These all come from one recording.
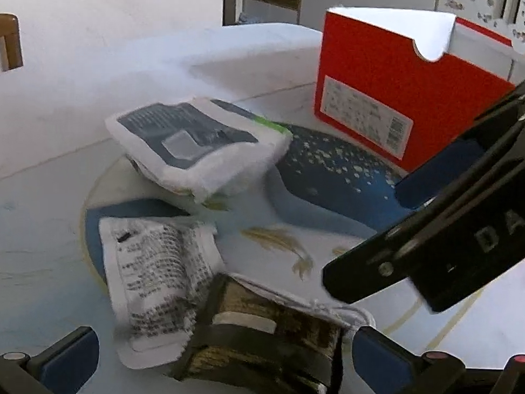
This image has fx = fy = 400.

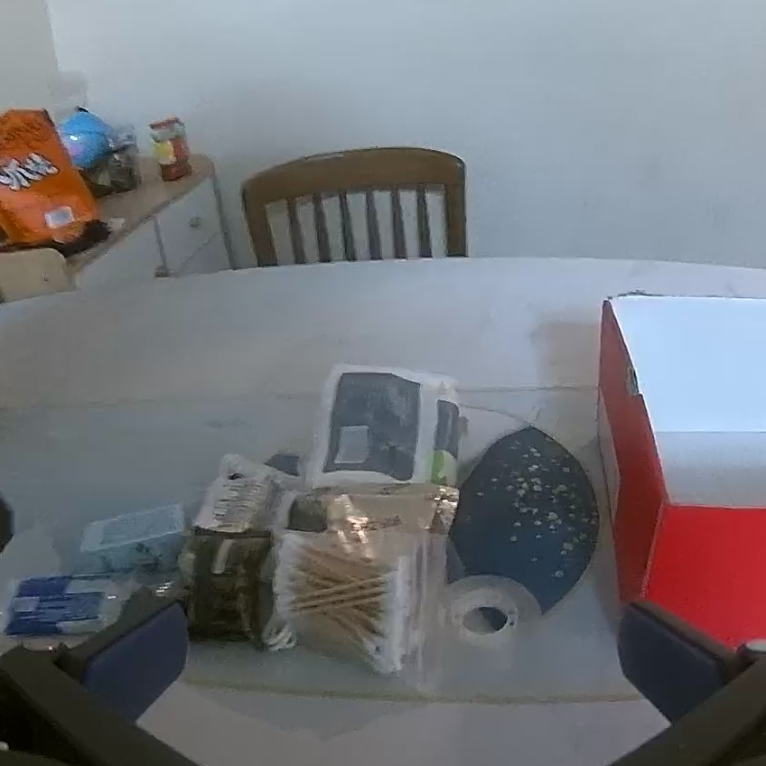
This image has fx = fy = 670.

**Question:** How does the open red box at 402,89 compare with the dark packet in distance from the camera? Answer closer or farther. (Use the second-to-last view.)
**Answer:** Farther

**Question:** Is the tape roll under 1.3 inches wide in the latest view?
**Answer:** Nope

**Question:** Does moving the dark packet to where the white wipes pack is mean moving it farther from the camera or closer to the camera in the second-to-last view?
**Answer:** Farther

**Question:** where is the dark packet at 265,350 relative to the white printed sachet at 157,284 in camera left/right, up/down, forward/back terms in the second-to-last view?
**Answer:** Right 1.9 inches / down 0.8 inches / back 1.7 inches

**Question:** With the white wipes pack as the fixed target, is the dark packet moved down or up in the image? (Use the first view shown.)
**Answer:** Up

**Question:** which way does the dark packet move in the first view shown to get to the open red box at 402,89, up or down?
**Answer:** Up

